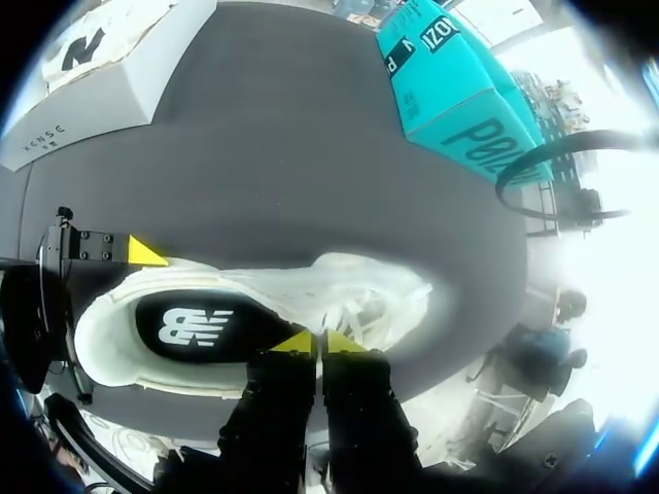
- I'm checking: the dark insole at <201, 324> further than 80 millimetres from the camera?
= yes
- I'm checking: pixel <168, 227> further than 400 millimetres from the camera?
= no
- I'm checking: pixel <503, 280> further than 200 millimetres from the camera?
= yes
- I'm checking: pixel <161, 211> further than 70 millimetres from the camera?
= yes
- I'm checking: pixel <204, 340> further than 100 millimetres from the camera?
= yes
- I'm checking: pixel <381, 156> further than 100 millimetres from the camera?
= yes
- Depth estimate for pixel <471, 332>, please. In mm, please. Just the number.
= 322
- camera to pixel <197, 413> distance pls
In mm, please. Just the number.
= 158
